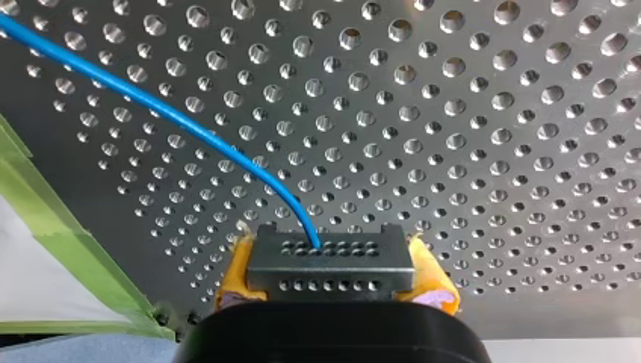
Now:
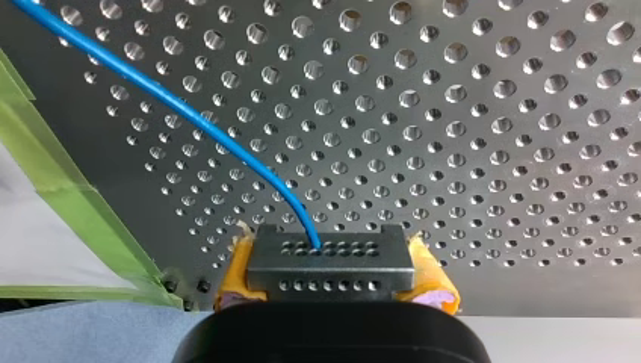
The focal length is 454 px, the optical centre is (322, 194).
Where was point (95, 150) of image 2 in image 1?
[89, 198]
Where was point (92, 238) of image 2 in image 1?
[87, 276]
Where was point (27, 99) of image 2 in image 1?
[26, 156]
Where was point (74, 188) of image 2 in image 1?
[69, 232]
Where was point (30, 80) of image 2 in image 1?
[27, 140]
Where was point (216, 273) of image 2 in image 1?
[206, 306]
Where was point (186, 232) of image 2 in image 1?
[176, 270]
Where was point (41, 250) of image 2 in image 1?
[38, 288]
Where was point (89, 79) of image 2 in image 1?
[82, 138]
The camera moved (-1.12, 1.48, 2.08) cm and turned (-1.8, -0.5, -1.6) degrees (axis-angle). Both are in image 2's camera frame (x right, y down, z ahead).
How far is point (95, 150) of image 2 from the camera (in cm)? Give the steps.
Match in image 1: (89, 198)
Lens distortion: small
With the camera's turn undone = (89, 198) rotated by (1.8, 0.5, 1.6) degrees = (94, 177)
Disparity in y = 177 - 150 = 27 px
Pixels from centre = 177 - 194 = -17 px
Depth = (focal length * move down - pixels from centre * move ahead) / disparity = (454 * 1.48 - (-17) * 2.08) / 27 = (671.92 - (-35.36)) / 27 = 707.28 / 27 = 26.2 cm
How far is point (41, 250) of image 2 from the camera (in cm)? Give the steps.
Match in image 1: (38, 288)
Lens distortion: small
With the camera's turn undone = (38, 288) rotated by (1.8, 0.5, 1.6) degrees = (43, 265)
Disparity in y = 265 - 250 = 15 px
Pixels from centre = 265 - 194 = 71 px
Depth = (focal length * move down - pixels from centre * move ahead) / disparity = (454 * 1.48 - 71 * 2.08) / 15 = (671.92 - 147.68) / 15 = 524.24 / 15 = 34.9 cm
